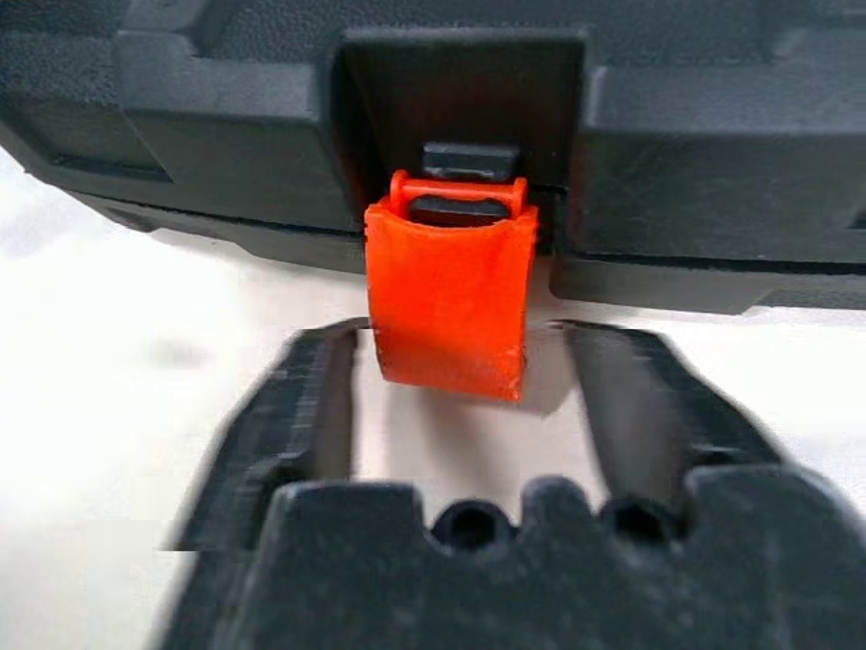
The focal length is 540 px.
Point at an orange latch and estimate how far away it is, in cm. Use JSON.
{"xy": [447, 285], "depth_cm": 8.6}
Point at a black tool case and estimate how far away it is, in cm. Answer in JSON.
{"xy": [686, 136], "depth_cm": 5.8}
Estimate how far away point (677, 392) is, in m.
0.08
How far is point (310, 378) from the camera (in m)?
0.08
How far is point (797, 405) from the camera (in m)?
0.10
